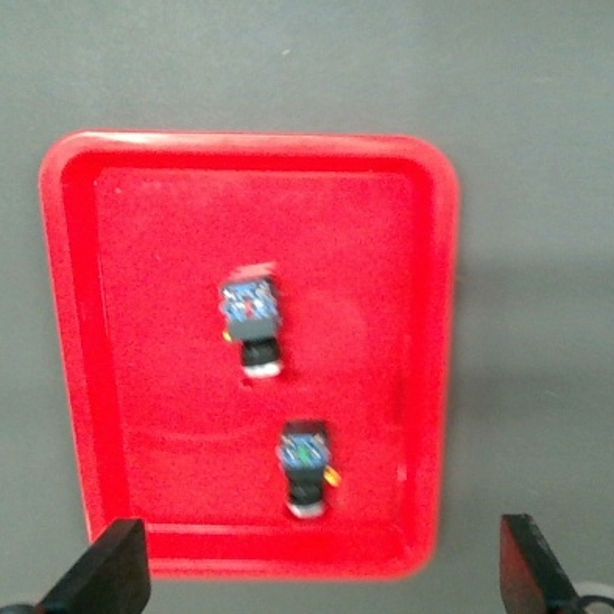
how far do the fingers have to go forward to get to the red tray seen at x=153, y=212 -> 24.9cm.
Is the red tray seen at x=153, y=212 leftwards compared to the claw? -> Yes.
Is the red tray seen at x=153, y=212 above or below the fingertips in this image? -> Above.
